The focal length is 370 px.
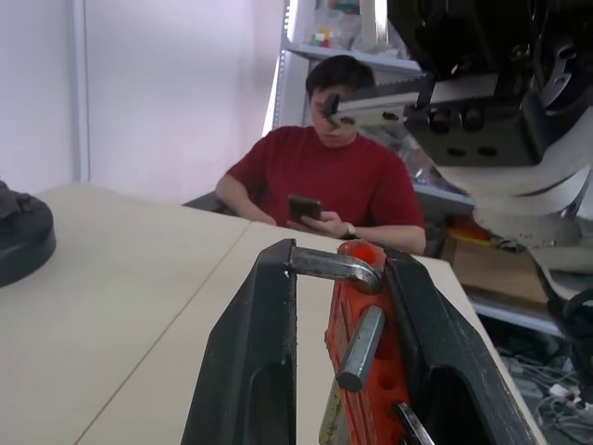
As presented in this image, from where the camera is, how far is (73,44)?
0.849 m

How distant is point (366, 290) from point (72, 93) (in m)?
1.040

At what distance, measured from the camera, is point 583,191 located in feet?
0.497

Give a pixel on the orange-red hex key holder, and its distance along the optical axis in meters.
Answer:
[390, 349], 0.069 meters

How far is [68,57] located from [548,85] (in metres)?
1.020

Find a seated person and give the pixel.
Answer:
[323, 176]

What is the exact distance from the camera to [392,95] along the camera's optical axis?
4.99 inches

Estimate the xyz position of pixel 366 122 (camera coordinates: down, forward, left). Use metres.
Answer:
(-0.040, 0.142, -0.027)

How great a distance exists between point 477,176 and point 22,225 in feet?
1.617

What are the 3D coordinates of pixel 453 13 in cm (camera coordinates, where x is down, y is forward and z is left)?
(-5.4, 9.2, -4.0)

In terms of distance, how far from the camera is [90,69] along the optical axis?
0.897 metres

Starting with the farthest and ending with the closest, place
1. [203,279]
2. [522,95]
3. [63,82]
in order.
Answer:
[63,82] → [203,279] → [522,95]

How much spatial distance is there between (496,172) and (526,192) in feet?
0.058

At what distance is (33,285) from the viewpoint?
1.363 feet

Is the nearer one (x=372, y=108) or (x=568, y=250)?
(x=372, y=108)

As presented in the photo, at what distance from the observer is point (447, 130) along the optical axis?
111mm

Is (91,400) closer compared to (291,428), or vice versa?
(291,428)

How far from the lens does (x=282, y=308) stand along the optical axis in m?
0.068

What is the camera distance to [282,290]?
0.071m
